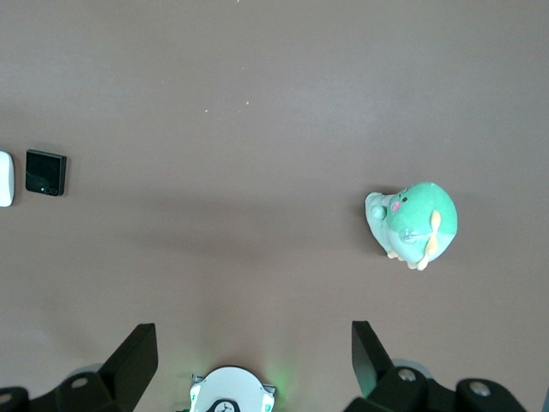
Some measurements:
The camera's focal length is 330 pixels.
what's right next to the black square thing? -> a white rounded thing is just to its left, partly cut off by the edge of the photo.
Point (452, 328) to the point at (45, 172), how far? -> 35.1 inches
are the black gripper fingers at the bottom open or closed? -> open
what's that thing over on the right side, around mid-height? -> a teal plush toy
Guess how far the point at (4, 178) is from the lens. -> 25.9 inches
